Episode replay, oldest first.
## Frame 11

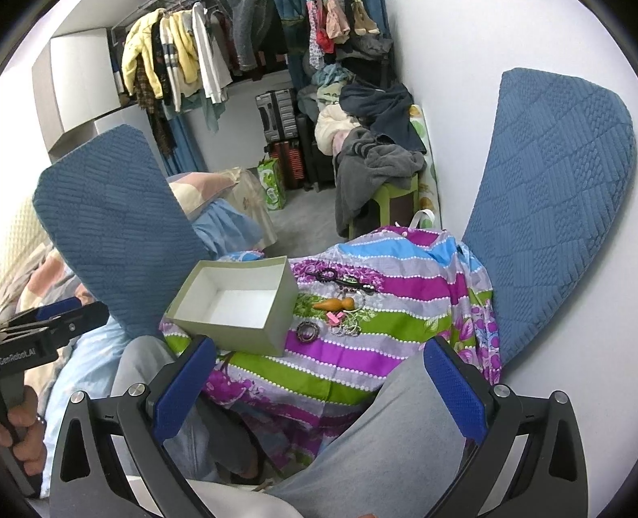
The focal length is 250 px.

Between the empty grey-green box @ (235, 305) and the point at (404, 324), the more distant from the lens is the empty grey-green box @ (235, 305).
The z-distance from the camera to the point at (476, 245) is 52 centimetres.
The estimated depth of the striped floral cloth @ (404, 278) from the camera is 57 centimetres.
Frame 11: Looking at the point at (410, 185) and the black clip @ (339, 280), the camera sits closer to the black clip @ (339, 280).
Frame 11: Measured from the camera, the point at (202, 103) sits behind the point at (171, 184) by 90 centimetres.
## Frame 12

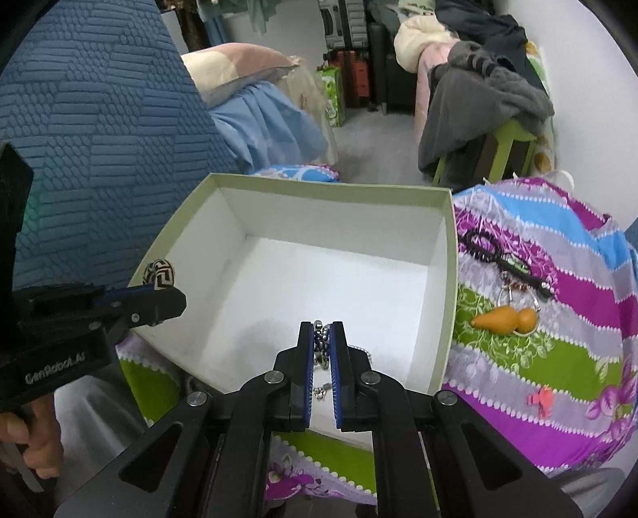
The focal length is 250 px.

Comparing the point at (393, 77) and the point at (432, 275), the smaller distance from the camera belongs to the point at (432, 275).
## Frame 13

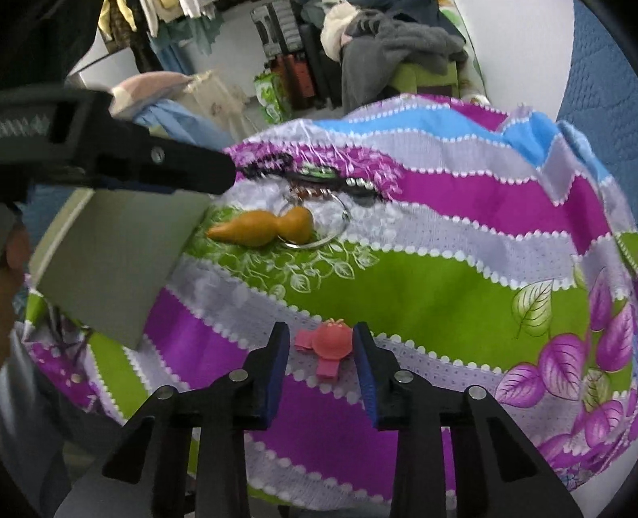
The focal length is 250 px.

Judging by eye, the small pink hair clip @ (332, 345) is 13 centimetres from the camera.
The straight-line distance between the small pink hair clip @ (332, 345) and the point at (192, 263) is 15 centimetres.
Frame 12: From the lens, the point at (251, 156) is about 39 centimetres away.
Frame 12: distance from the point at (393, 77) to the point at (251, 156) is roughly 125 centimetres
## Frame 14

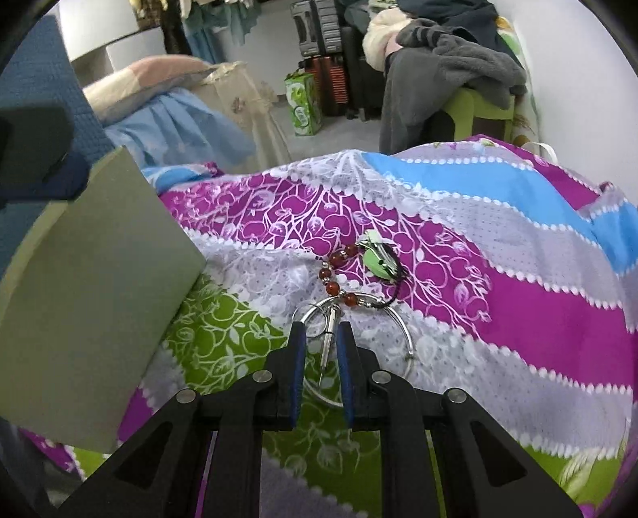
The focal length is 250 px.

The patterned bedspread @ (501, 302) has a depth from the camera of 12 centimetres.
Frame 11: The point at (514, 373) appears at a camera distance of 35 centimetres.
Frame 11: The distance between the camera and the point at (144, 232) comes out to 48 centimetres.
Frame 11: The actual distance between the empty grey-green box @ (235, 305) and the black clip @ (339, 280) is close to 27 centimetres.
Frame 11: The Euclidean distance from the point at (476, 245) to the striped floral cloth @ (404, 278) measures 20 centimetres.
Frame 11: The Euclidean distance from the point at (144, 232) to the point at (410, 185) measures 88 centimetres.
